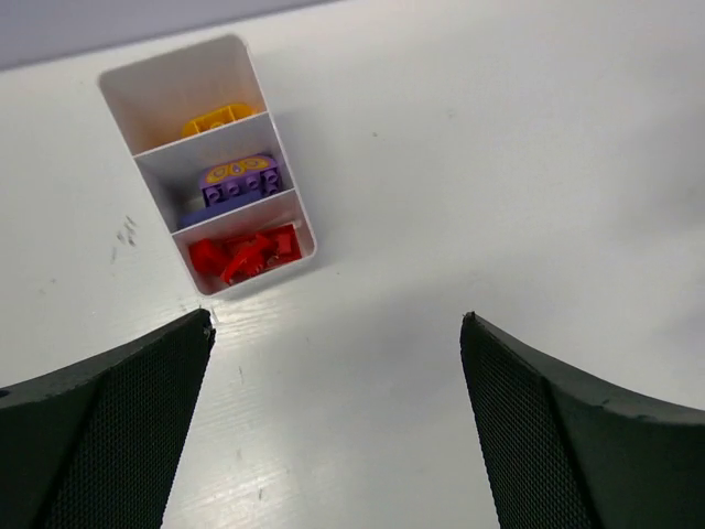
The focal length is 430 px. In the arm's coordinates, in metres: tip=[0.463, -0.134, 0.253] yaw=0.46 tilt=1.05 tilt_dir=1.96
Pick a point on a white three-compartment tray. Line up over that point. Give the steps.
White three-compartment tray: pixel (155, 94)
Spot straight below the gripper: (312, 331)
Error right in the image: about -0.117 m
Error up in the image: about 0.158 m
Image right, in the arm's axes = (cos(yaw), sin(yaw)) = (cos(0.46), sin(0.46)) = (0.896, 0.444)
Image up, in the arm's axes = (-sin(yaw), cos(yaw)) = (-0.444, 0.896)
Move = error right * image right + error up * image up = -0.117 * (0.896, 0.444) + 0.158 * (-0.444, 0.896) = (-0.175, 0.090) m
New position = tip + move = (0.463, -0.134) + (-0.175, 0.090) = (0.288, -0.044) m
Distance to move = sqrt((-0.175)^2 + 0.090^2) = 0.197 m
Lined up to begin with (within 0.02 m)? 0.197 >= 0.02, so no
